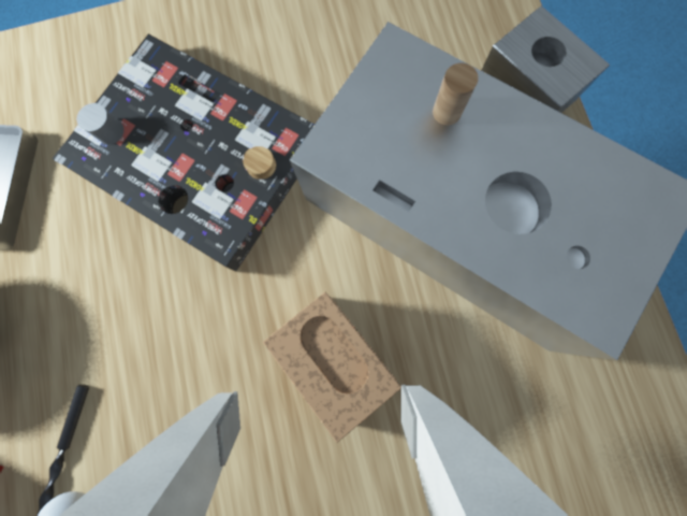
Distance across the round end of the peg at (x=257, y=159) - 2.0 cm
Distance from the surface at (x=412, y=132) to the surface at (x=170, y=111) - 17.8 cm
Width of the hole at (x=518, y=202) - 3.5 cm
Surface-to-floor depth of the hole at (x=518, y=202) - 1.5 cm
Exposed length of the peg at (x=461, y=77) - 2.9 cm
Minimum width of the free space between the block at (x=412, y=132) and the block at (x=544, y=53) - 2.6 cm
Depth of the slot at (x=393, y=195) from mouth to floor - 1.0 cm
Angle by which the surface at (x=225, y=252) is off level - 0°
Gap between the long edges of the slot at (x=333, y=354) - 2.3 cm
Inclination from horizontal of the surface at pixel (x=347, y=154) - 0°
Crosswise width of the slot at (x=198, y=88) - 0.9 cm
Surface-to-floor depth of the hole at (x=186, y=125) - 0.5 cm
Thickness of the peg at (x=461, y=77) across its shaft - 1.6 cm
